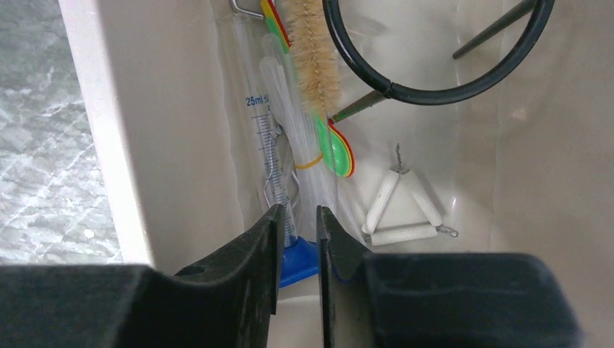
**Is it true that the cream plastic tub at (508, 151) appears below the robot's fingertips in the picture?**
no

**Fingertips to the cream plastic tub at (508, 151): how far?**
15.2 cm

